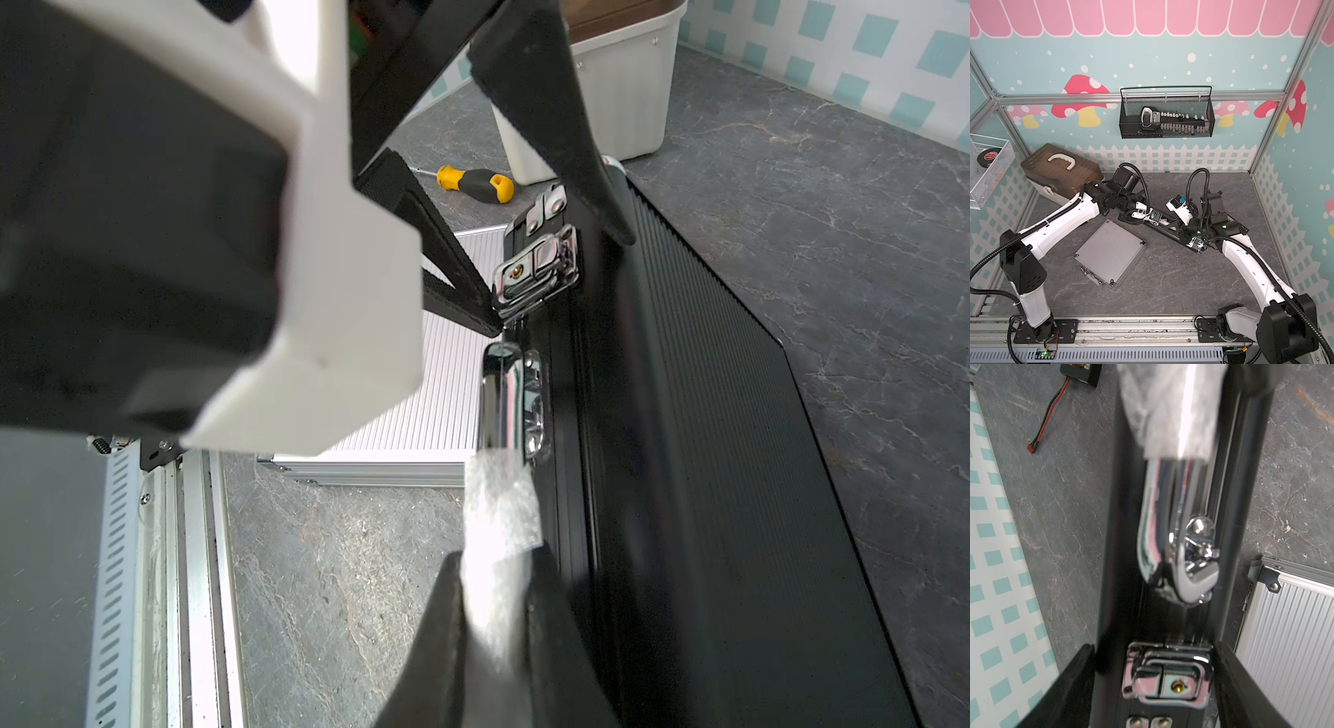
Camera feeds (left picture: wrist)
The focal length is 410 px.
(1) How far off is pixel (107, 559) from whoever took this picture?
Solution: 387mm
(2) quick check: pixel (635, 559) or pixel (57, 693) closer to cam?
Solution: Pixel (635, 559)
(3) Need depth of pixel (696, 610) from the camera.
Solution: 86mm
